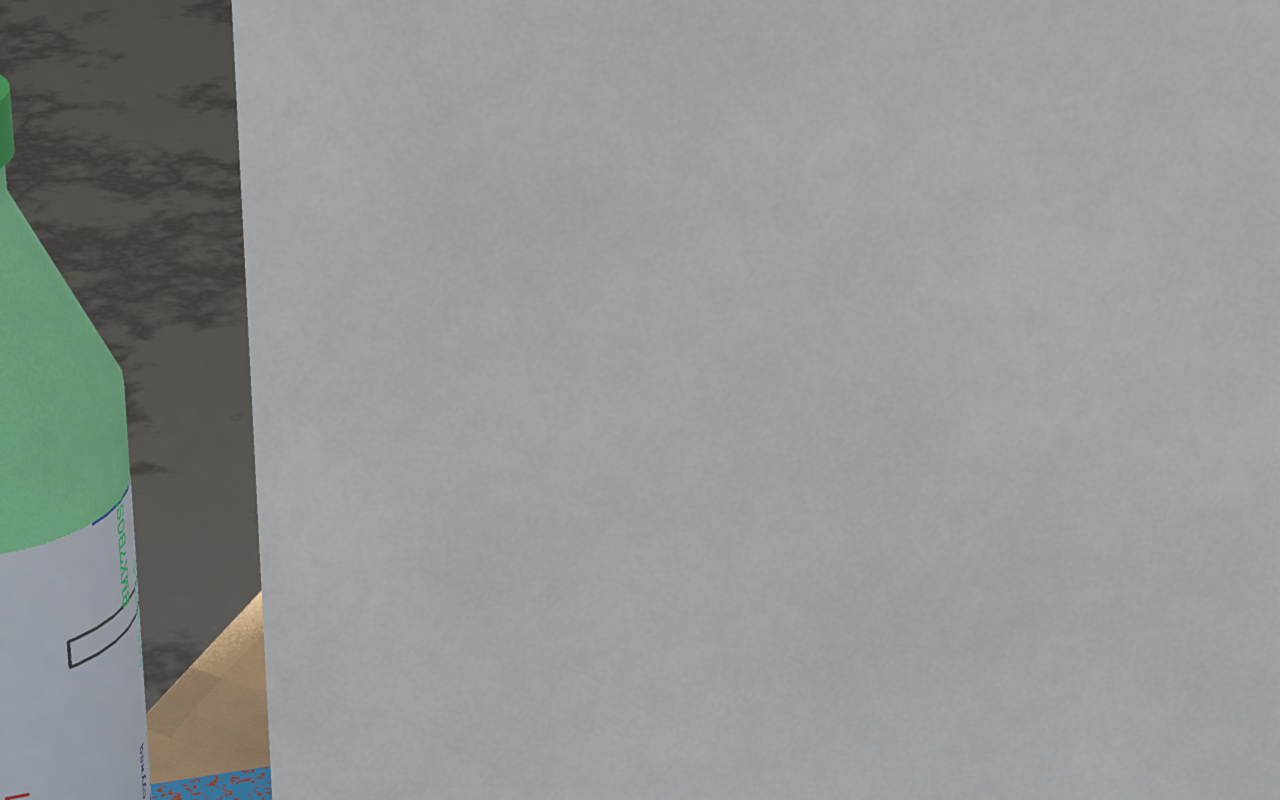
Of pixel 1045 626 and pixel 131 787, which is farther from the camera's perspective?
pixel 131 787

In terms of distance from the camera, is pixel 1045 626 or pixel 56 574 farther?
pixel 56 574

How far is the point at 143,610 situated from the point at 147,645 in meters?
0.04

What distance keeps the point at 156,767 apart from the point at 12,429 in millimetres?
196

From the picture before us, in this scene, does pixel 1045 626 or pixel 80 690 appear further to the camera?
pixel 80 690

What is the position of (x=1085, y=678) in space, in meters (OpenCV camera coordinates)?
(0.060, 0.038, 0.568)

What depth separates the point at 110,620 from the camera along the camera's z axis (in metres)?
0.83

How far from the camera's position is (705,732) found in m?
0.57

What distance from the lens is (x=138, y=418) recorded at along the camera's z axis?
2656 mm

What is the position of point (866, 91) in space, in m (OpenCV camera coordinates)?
(0.029, -0.039, 0.531)

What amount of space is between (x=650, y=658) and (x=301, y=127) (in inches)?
3.48

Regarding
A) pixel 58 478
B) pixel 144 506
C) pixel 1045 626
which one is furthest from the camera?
pixel 144 506

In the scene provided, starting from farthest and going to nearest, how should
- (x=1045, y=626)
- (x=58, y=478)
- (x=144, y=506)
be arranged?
(x=144, y=506) → (x=58, y=478) → (x=1045, y=626)

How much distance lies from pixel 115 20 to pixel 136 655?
2527 millimetres

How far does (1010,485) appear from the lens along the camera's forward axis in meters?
0.56

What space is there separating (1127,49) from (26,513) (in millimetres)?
333

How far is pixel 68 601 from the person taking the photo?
32.14 inches

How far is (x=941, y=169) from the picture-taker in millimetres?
536

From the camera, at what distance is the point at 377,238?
53.9cm

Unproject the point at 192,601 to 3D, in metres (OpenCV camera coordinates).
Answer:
(-0.258, 0.116, 2.431)

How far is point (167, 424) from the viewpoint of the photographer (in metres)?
2.65

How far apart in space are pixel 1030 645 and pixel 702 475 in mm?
51

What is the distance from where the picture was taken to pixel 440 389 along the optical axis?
21.56 inches
